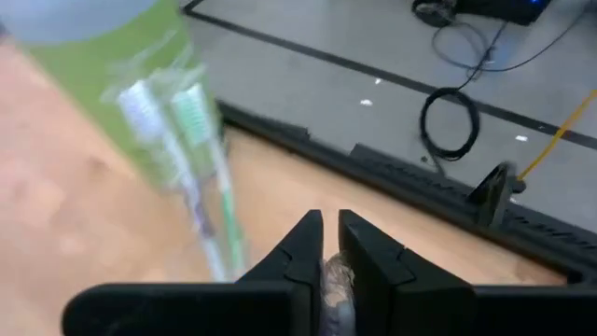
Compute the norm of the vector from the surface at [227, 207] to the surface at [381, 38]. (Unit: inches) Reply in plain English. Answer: The Euclidean distance from the surface at [227, 207] to the surface at [381, 38] measures 72.5 inches.
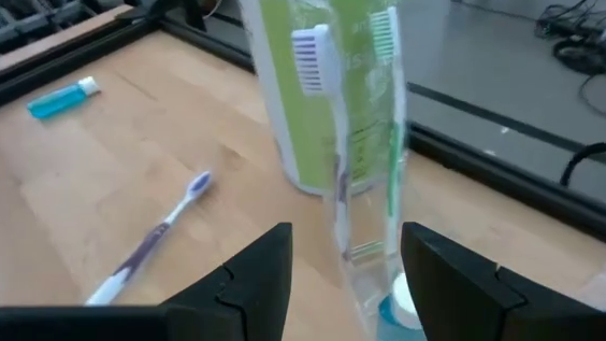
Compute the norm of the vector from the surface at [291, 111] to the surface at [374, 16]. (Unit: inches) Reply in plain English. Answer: The Euclidean distance from the surface at [291, 111] to the surface at [374, 16] measures 3.4 inches.
